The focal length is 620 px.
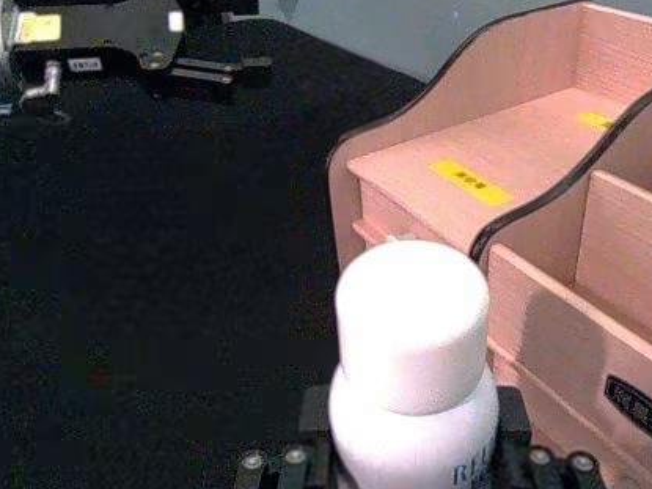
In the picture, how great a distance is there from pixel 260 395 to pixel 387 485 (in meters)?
0.18

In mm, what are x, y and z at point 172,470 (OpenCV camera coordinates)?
(-66, 98, 280)

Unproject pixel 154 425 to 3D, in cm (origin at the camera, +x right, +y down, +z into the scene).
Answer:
(-7.9, 8.4, 30.2)

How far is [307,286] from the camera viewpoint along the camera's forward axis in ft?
1.23

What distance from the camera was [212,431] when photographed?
0.29 metres

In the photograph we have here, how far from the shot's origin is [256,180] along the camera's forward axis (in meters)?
0.49

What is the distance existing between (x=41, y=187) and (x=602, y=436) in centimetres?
45.2

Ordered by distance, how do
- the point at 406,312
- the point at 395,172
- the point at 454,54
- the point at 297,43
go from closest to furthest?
the point at 406,312, the point at 395,172, the point at 454,54, the point at 297,43

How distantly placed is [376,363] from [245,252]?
29.5cm

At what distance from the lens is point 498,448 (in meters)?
0.14

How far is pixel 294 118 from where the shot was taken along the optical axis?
0.59 m

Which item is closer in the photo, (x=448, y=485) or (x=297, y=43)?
(x=448, y=485)

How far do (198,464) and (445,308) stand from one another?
19.6 centimetres

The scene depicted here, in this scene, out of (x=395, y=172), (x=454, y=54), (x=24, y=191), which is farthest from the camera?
(x=24, y=191)

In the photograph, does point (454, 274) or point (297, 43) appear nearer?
point (454, 274)

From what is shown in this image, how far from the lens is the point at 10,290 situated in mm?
401

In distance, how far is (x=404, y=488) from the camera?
136 millimetres

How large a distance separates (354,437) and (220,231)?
0.31 meters

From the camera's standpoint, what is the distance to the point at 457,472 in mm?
135

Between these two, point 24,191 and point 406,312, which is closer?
point 406,312

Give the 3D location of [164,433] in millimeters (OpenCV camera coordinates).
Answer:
(-74, 87, 298)

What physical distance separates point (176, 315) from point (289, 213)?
0.387ft

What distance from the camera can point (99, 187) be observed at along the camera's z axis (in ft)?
1.65
